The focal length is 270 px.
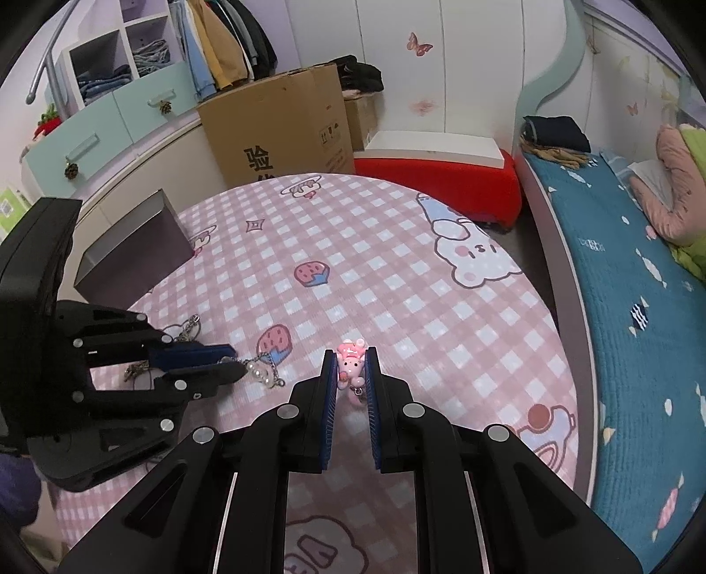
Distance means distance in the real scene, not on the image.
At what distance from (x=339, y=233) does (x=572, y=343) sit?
62.6 cm

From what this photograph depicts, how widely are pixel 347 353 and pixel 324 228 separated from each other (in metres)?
0.155

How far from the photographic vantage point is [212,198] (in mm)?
355

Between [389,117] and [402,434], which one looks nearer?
[402,434]

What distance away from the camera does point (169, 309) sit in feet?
0.727

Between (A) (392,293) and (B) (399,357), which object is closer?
(B) (399,357)

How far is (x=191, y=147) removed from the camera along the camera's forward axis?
2.559ft

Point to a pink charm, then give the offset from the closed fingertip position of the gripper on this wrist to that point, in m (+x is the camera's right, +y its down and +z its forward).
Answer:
[350, 364], offset (0.000, -0.004, -0.006)

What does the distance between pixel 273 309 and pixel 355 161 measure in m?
1.109

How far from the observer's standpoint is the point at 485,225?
48.76 inches

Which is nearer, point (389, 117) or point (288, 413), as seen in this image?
point (288, 413)

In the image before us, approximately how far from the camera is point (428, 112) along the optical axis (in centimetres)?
113.9

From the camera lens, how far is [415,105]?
1.131 metres

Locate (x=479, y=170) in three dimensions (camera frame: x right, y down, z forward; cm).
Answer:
(55.8, -52.4, 97.7)

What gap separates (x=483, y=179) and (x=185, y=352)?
3.995ft

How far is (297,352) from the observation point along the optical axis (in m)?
0.174

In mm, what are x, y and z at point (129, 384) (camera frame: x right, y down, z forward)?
(-193, 80, 173)

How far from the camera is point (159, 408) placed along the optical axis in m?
0.105
